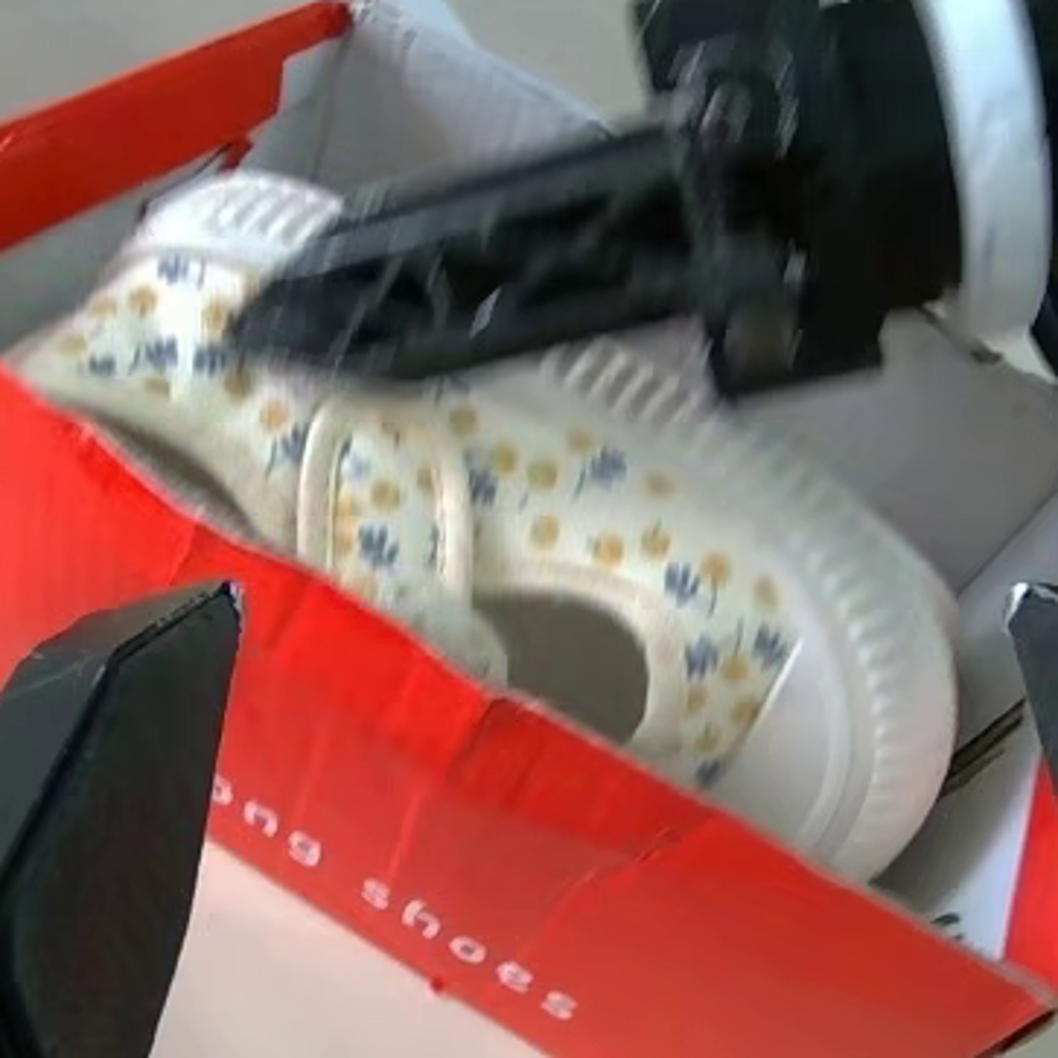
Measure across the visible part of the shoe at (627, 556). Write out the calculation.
Actual span ≈ 15.6 cm
Endpoints: (111, 269), (951, 736)
Span in pixels = √((951 - 111)² + (736 - 269)²) = 961 px
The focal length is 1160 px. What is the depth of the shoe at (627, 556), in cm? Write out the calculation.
Depth = focal length · actual span / span in pixels = 1160 · 15.6 / 961 = 18.8 cm
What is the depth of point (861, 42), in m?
0.14
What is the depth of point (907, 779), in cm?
17.8
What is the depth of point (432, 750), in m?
0.15
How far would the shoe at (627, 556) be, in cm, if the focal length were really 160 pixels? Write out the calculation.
Depth = focal length · actual span / span in pixels = 160 · 15.6 / 961 = 2.6 cm
